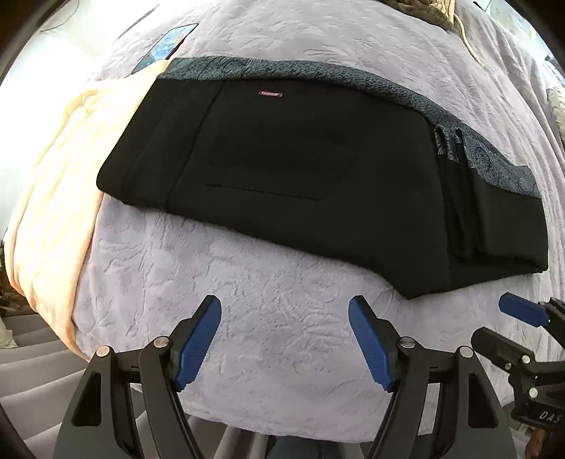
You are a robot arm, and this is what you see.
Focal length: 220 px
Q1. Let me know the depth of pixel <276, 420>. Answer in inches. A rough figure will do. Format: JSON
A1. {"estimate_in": 6}

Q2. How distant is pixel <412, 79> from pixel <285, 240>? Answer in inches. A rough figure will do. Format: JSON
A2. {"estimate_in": 12}

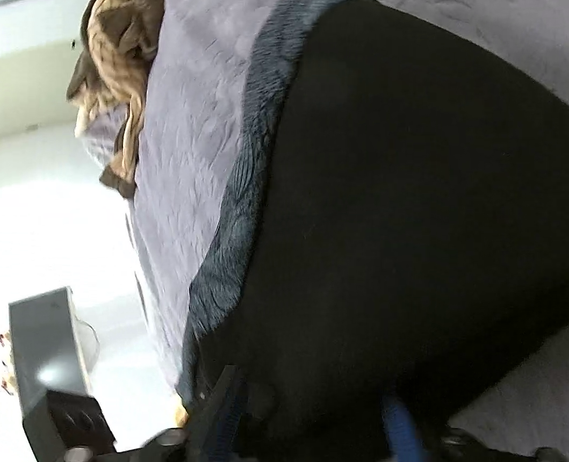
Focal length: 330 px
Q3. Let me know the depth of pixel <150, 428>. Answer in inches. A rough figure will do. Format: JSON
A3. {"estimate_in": 50}

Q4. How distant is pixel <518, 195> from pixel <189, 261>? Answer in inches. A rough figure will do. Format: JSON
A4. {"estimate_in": 14}

